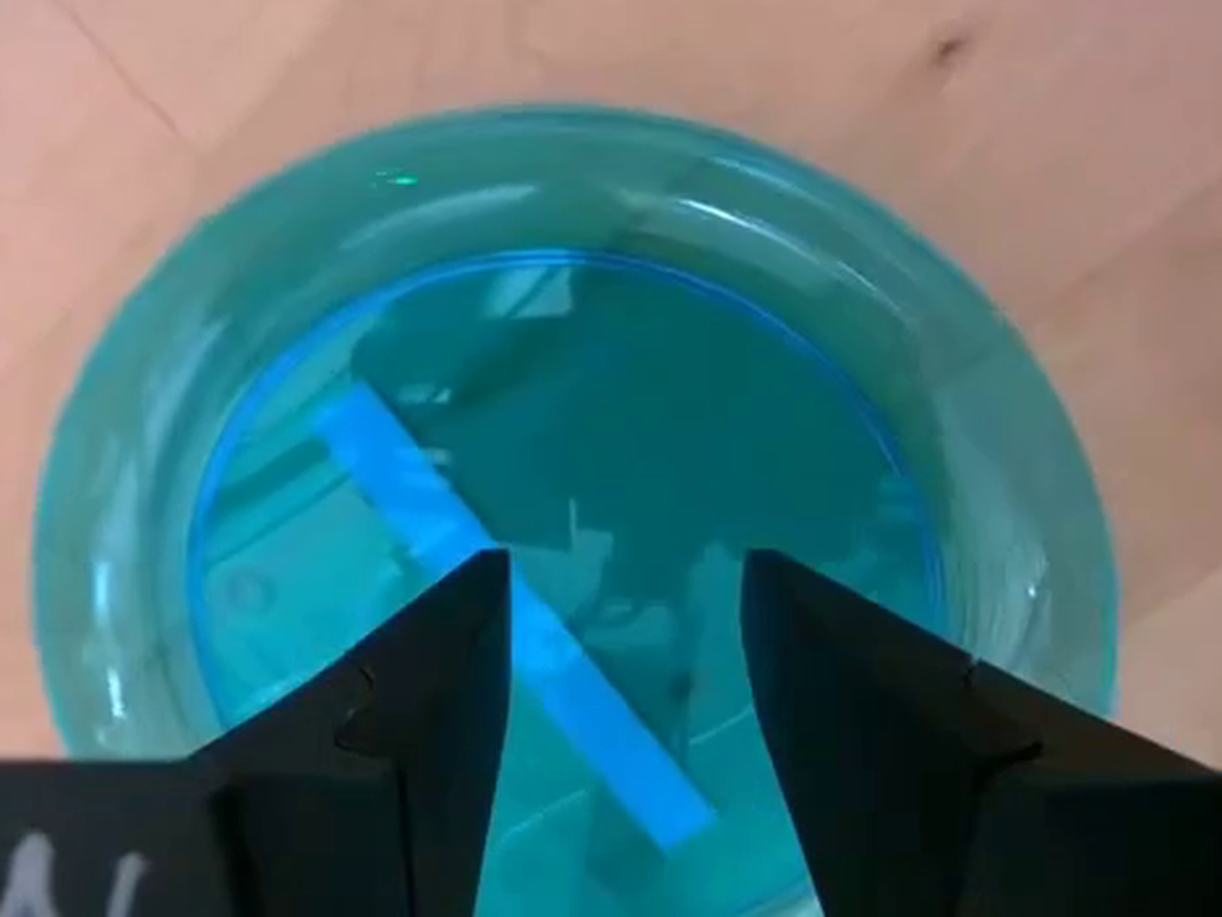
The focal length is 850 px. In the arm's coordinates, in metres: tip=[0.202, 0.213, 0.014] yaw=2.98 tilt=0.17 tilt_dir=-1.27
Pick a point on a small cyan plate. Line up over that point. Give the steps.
Small cyan plate: at (570, 421)
Spot straight below the gripper: (627, 551)
Offset right in the picture: about -0.008 m
Offset up in the picture: about 0.020 m
Picture right, in the arm's axes = (cos(yaw), sin(yaw)) = (cos(2.98), sin(2.98)) = (-0.987, 0.161)
Picture up, in the arm's axes = (-sin(yaw), cos(yaw)) = (-0.161, -0.987)
Move = offset right * picture right + offset up * picture up = -0.008 * (-0.987, 0.161) + 0.020 * (-0.161, -0.987) = (0.005, -0.021) m
Goal = tip + move = (0.202, 0.213) + (0.005, -0.021) = (0.207, 0.192) m
Length of the move = sqrt(0.005^2 + (-0.021)^2) = 0.022 m
Already lined up (within 0.02 m)? 0.022 >= 0.02, so no
